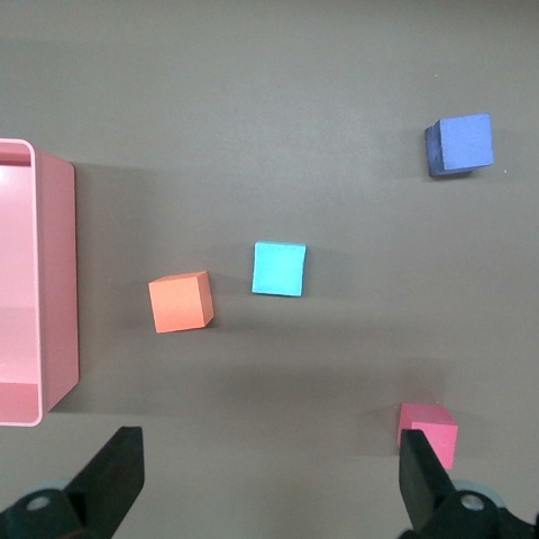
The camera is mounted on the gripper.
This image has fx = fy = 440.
> please estimate depth for the block near x=181, y=300
Don't use digits.
fifty-two centimetres
> For a straight-on approach to the block near x=181, y=300, what lateral and vertical repositioning does the gripper need first? Don't use digits.
left by thirteen centimetres and up by zero centimetres
